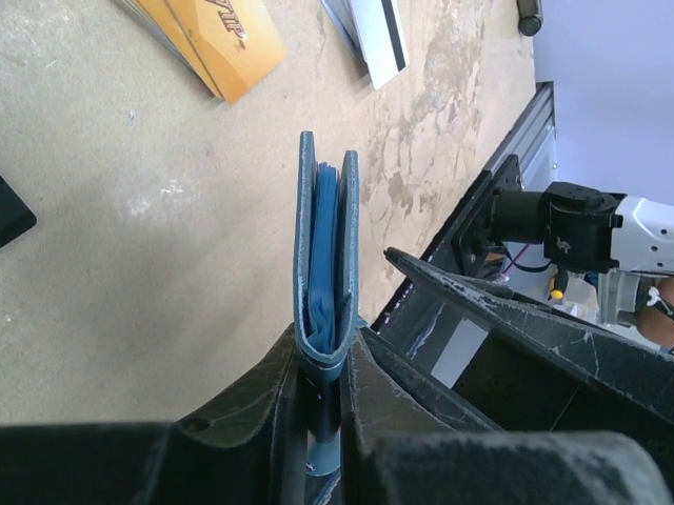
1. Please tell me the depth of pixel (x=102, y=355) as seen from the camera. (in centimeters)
21.4 cm.
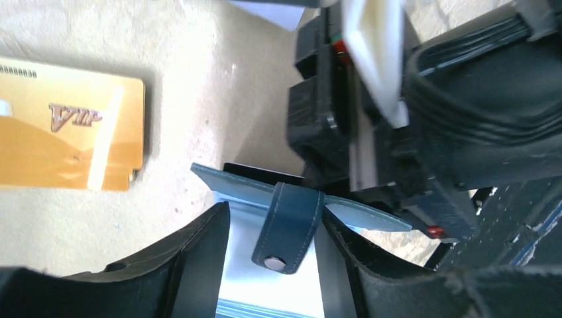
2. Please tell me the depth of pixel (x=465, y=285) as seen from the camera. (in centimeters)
3.2 cm.
